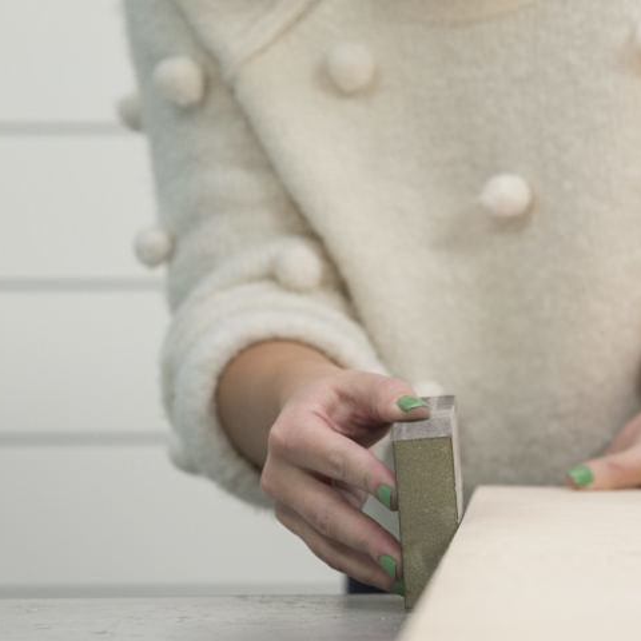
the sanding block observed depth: 1.02m
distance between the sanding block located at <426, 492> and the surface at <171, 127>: 0.53m
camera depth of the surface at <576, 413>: 1.43m
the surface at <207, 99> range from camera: 1.40m
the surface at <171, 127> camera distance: 1.42m
